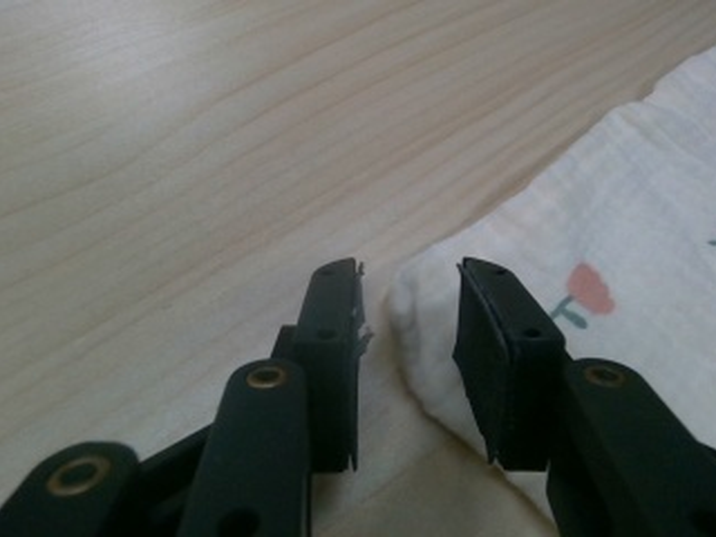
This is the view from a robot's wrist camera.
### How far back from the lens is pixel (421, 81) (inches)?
6.3

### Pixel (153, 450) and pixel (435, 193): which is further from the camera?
pixel (435, 193)

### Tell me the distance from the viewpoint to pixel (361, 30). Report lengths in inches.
6.5

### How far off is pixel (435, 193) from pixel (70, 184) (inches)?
3.7

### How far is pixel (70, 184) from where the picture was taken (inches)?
4.7

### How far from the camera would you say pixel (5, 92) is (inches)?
5.1

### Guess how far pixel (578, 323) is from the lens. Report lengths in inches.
4.9

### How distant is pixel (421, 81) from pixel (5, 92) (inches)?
4.7

